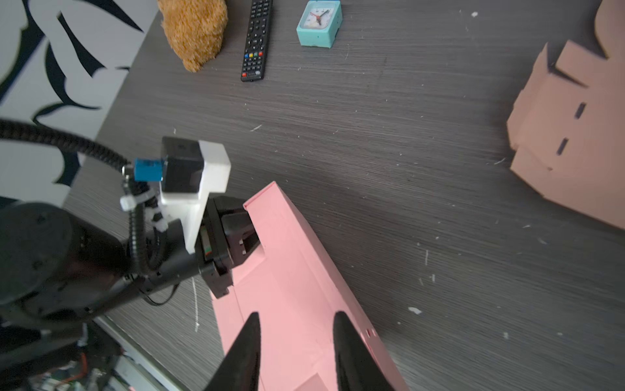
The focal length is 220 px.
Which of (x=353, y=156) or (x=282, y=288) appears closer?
(x=282, y=288)

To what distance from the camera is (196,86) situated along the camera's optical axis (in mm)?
455

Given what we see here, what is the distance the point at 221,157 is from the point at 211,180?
0.060 ft

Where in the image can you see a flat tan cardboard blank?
(571, 152)

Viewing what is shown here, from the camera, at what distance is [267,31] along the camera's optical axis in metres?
0.408

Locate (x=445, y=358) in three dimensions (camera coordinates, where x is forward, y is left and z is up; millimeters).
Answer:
(227, -154, -156)

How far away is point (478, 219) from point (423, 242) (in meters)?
0.063

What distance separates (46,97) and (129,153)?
23.6 cm

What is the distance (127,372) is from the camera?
33.9 cm

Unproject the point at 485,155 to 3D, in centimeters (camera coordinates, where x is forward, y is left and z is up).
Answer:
(26.2, -22.5, 4.7)

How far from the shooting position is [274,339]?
0.844ft

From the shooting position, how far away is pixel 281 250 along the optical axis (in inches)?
7.42

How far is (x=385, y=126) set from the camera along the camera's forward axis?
30.9 cm

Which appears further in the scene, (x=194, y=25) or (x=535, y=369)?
(x=194, y=25)

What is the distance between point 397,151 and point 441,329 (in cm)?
20.1

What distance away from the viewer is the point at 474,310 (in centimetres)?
22.9

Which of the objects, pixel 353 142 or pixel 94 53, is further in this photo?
pixel 94 53

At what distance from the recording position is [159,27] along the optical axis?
556mm
